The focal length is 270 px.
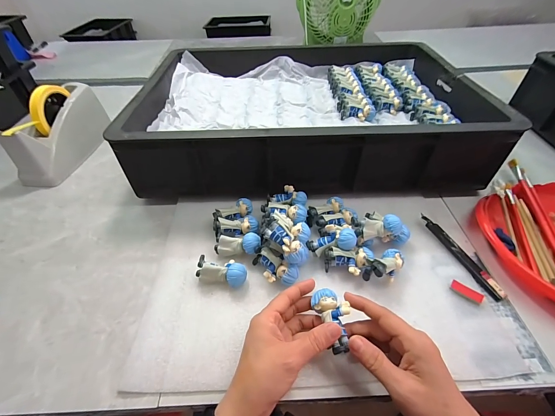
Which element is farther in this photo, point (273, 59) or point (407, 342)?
point (273, 59)

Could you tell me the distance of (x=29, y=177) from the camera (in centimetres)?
47.9

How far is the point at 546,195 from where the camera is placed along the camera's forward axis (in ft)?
1.387

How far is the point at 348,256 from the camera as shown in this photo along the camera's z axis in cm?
34.5

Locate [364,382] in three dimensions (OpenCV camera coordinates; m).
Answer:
(0.087, 0.175, 0.275)

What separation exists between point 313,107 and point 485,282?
1.359ft

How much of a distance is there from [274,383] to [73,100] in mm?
612

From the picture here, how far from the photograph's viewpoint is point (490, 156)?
42.2 cm

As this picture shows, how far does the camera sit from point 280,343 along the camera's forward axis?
0.245m

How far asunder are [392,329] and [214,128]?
16.81 inches

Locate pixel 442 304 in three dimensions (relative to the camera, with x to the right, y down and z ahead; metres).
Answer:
(0.194, 0.113, 0.321)

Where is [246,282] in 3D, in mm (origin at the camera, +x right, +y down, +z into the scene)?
(-39, 95, 348)

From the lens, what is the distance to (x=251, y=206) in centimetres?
42.1

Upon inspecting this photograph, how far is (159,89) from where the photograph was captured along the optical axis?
51.9 centimetres

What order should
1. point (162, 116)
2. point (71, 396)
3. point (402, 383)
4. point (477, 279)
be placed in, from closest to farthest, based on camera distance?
point (402, 383) < point (71, 396) < point (477, 279) < point (162, 116)

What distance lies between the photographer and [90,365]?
29.1 centimetres

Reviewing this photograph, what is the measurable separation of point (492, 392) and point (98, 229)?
1.756 feet

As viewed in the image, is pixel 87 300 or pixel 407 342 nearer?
pixel 407 342

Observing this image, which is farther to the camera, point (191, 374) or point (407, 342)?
point (191, 374)

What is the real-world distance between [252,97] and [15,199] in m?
0.471

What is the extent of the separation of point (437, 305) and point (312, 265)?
0.153 m

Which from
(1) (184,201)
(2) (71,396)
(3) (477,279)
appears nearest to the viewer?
(2) (71,396)

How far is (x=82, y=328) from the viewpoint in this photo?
318 mm
